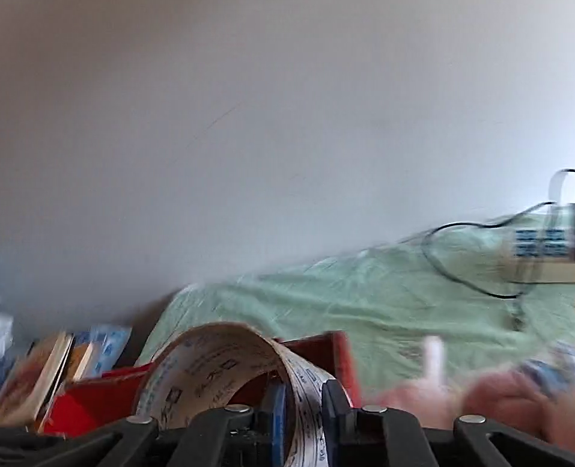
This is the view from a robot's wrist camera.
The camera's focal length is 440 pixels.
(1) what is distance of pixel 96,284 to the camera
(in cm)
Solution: Close to 75.3 centimetres.
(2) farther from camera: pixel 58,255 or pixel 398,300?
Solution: Pixel 58,255, by depth.
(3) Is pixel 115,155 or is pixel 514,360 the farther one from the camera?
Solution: Pixel 115,155.
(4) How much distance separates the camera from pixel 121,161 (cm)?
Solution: Estimated at 65.9 centimetres.
